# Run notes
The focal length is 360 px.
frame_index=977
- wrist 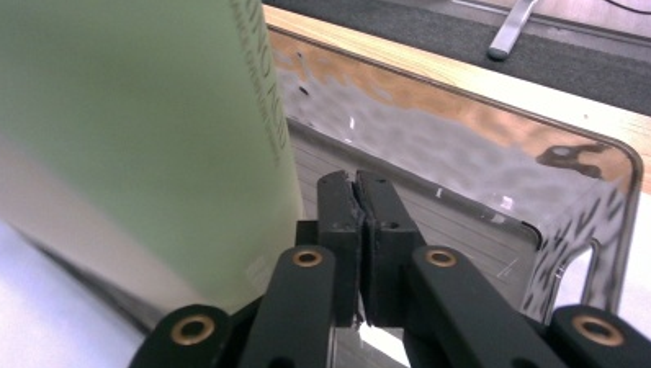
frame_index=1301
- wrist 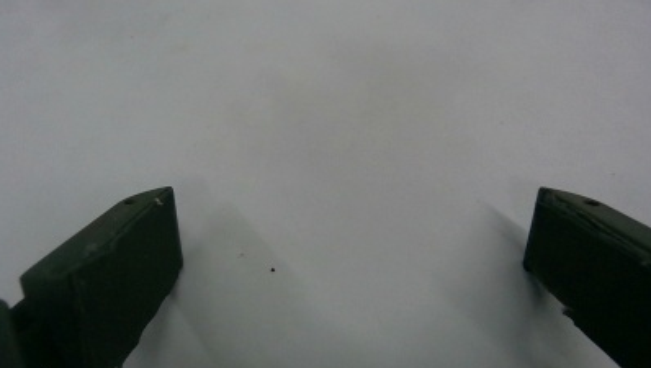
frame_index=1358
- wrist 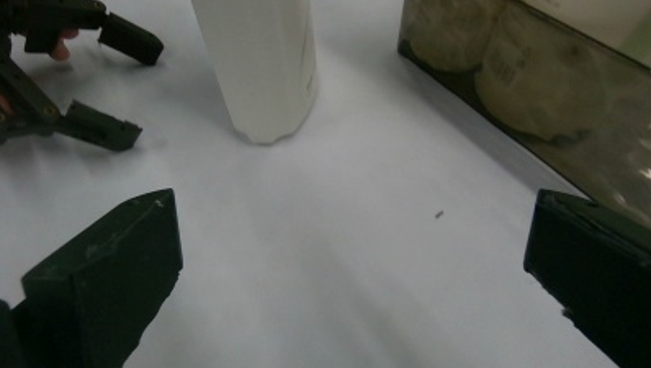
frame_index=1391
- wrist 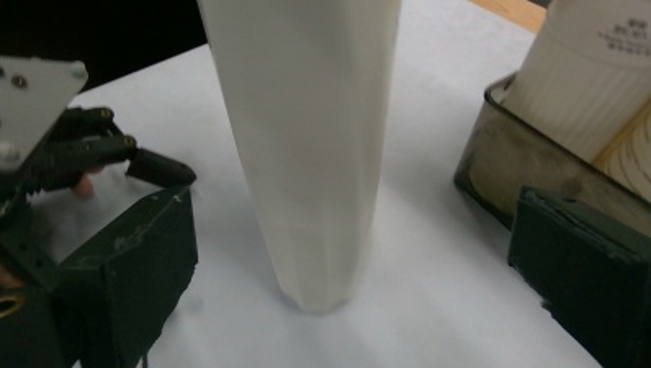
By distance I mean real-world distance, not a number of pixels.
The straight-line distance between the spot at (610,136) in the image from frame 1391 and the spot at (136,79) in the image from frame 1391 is 14.0 in.
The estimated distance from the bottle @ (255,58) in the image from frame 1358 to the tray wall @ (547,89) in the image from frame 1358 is 6.0 in.
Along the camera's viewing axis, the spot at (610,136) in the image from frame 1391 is 6.3 in out.
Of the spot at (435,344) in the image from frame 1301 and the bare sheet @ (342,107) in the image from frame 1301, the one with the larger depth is the bare sheet @ (342,107) in the image from frame 1301.
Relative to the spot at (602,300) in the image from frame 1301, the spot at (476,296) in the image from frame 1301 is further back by 1.1 in.
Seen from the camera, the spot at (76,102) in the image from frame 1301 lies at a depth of 4.7 in.
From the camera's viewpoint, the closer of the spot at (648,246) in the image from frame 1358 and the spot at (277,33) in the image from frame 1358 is the spot at (648,246) in the image from frame 1358.
